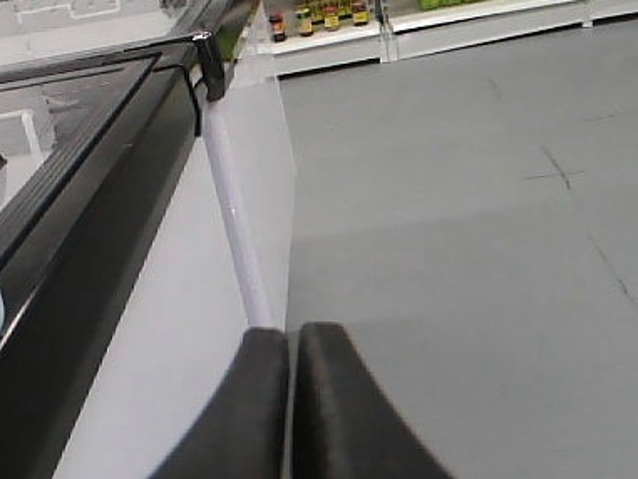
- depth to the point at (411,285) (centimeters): 205
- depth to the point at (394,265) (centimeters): 215
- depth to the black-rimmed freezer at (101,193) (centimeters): 55
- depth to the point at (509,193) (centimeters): 242
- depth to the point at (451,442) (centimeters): 154
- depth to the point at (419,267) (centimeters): 212
